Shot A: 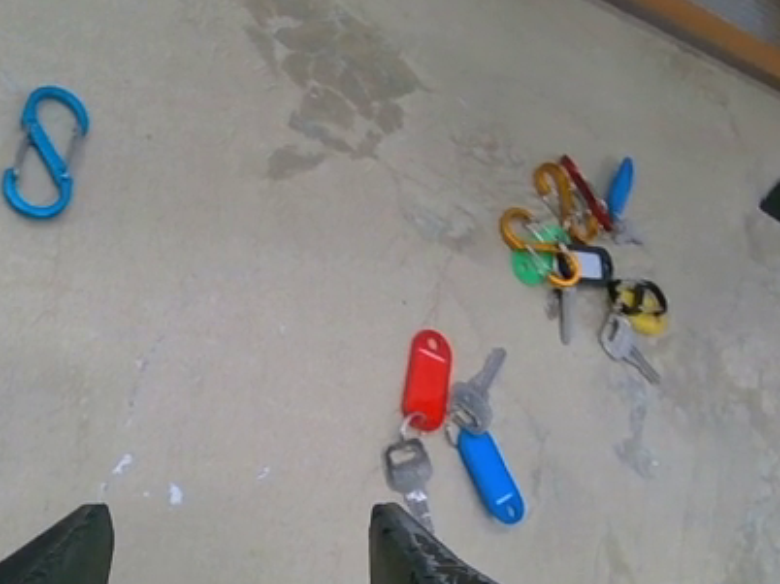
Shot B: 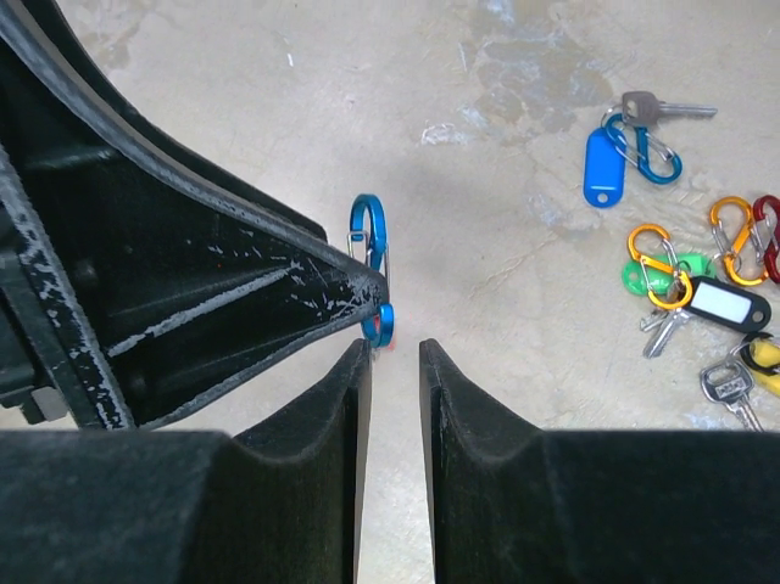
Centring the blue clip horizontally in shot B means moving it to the left.
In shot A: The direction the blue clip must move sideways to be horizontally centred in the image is right.
